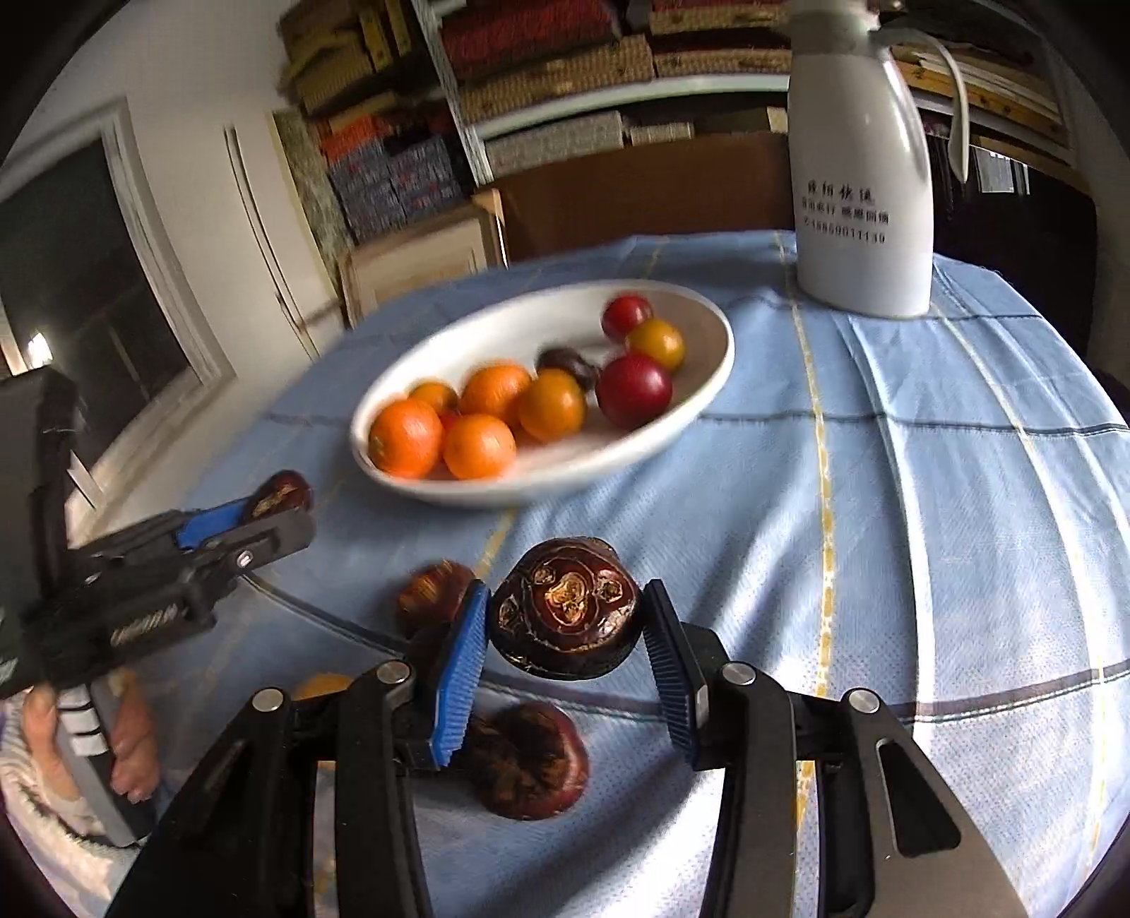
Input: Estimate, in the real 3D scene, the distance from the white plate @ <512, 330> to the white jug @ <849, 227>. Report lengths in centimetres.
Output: That's roughly 30.6 centimetres.
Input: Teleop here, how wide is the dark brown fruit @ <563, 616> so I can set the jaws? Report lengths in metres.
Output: Maybe 0.038 metres.
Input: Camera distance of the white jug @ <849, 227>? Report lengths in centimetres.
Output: Roughly 25.0 centimetres.
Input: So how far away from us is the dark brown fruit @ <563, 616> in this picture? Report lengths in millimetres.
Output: 103 millimetres.
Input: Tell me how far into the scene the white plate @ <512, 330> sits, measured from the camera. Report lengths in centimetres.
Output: Estimated at 36.6 centimetres.
